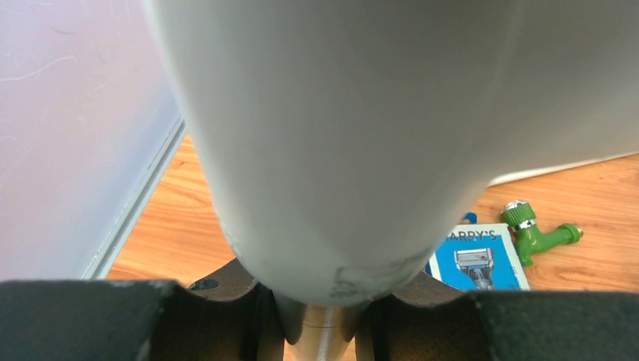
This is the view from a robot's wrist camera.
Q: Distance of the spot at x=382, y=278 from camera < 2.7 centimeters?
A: Nope
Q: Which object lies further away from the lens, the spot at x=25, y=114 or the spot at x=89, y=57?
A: Out of the spot at x=25, y=114 and the spot at x=89, y=57, the one further from the camera is the spot at x=89, y=57.
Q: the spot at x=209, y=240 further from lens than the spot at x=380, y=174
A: Yep
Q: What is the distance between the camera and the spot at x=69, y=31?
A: The spot at x=69, y=31 is at a depth of 35.2 centimeters.
